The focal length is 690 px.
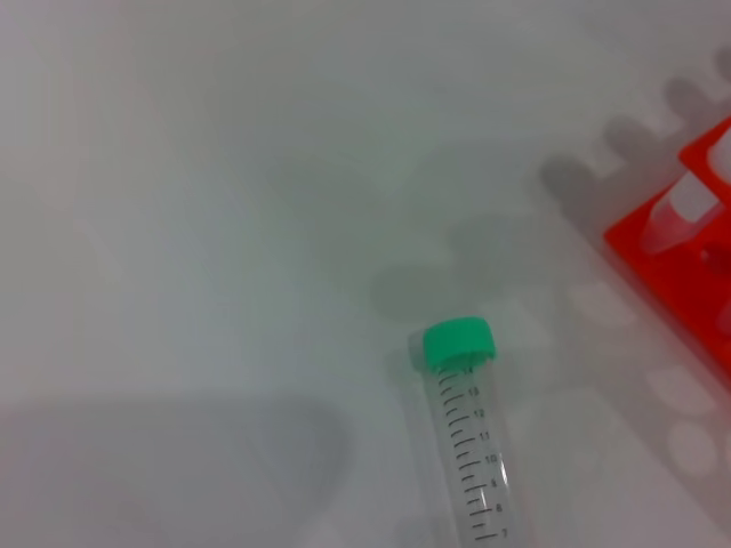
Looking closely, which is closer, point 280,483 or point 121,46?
point 280,483

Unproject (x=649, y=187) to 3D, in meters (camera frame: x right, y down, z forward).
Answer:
(0.105, -0.032, 0.253)

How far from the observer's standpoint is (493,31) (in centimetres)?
27.5

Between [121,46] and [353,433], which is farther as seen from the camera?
[121,46]

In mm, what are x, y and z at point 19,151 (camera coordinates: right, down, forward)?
(-103, -39, 215)

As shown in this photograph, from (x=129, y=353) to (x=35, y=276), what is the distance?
35 millimetres

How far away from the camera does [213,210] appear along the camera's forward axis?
218 millimetres

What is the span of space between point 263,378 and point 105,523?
0.053 m

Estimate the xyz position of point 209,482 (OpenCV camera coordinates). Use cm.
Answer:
(-3.9, 5.4, 18.2)

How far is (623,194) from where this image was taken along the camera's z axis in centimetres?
25.0

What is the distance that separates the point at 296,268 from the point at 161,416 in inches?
2.31

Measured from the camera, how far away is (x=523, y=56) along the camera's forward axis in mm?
272

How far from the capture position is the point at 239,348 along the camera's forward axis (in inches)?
7.86

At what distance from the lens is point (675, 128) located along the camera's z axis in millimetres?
269

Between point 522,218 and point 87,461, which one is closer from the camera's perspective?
point 87,461

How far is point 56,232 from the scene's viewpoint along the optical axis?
0.206m

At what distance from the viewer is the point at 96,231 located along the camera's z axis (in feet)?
0.683

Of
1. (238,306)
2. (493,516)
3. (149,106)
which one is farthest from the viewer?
(149,106)

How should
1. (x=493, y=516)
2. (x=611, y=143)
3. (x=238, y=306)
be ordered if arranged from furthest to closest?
(x=611, y=143) > (x=238, y=306) > (x=493, y=516)

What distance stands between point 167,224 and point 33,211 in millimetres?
38

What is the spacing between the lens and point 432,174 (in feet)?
0.786

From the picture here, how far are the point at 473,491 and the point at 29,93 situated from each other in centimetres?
18.3

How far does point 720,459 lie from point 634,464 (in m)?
0.028
